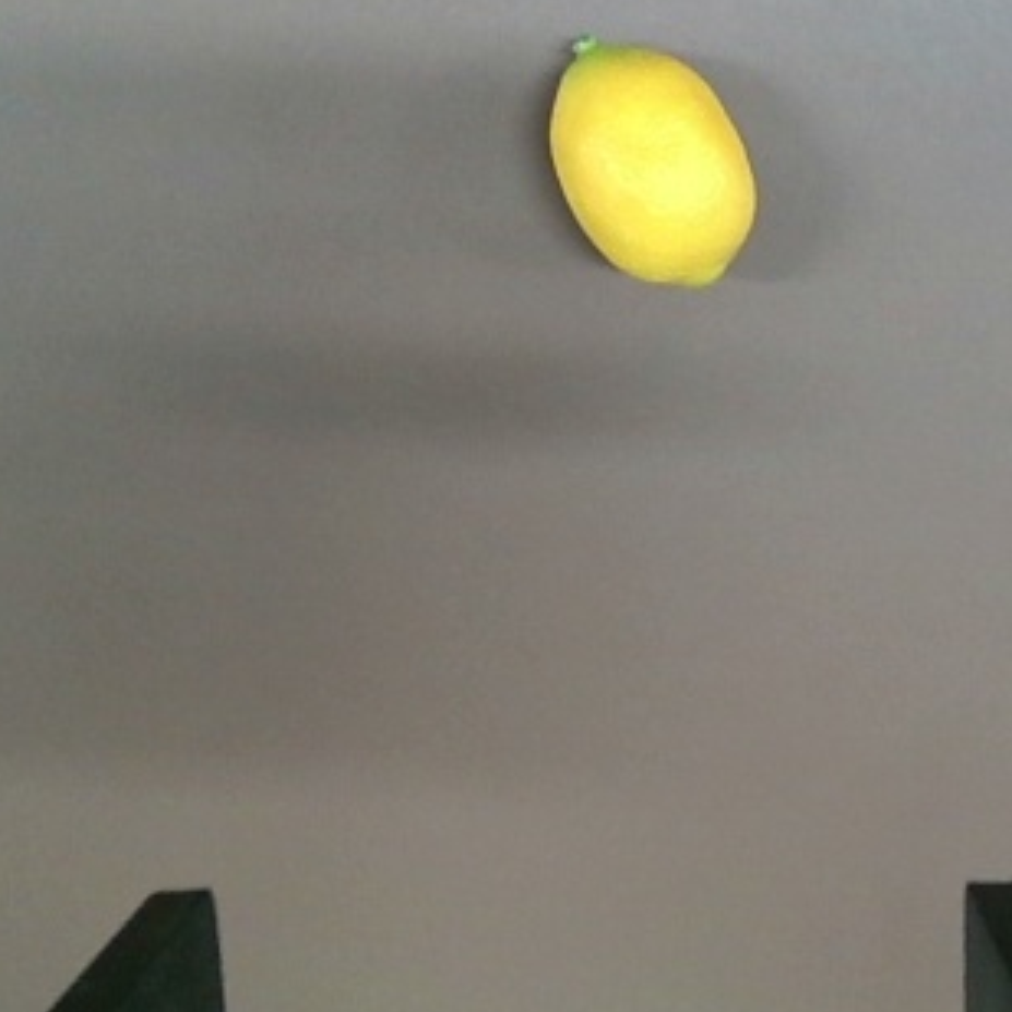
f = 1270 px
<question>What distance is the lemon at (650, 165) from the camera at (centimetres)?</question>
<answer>Depth: 38.8 cm.</answer>
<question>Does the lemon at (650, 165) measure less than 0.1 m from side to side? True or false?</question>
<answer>True.</answer>
